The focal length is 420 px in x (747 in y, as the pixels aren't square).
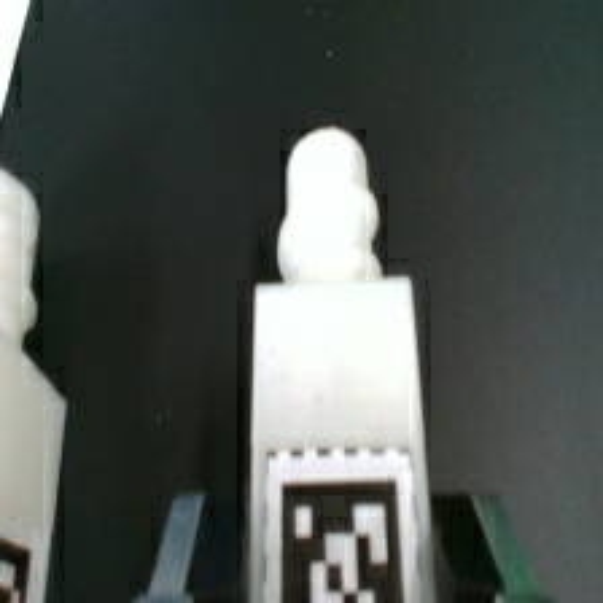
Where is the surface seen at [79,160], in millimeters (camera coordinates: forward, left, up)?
(134, 71, 24)

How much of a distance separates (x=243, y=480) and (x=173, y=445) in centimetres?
1.9

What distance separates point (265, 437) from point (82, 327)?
75 mm

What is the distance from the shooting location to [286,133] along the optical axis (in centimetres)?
13.5

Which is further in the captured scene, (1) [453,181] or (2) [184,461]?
(1) [453,181]

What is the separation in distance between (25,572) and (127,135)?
76 millimetres

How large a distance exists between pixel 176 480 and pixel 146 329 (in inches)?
1.03

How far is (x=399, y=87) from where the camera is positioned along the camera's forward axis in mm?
139

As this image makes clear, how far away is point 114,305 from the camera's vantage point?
120mm

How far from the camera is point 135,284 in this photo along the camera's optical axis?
122 mm

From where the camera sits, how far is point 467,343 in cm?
11.5

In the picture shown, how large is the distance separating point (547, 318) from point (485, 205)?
2.5cm

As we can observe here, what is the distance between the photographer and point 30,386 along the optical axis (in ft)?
0.33

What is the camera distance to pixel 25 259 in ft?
0.35

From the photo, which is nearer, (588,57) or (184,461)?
(184,461)

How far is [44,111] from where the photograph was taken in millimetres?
139

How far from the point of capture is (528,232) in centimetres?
12.4

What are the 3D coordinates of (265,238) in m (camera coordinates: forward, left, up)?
(0.125, 0.012, 0.010)

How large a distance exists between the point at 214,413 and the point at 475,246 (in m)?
0.08

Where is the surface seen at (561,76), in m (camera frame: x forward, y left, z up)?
(0.138, -0.083, 0.040)

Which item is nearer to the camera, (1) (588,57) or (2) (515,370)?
(2) (515,370)
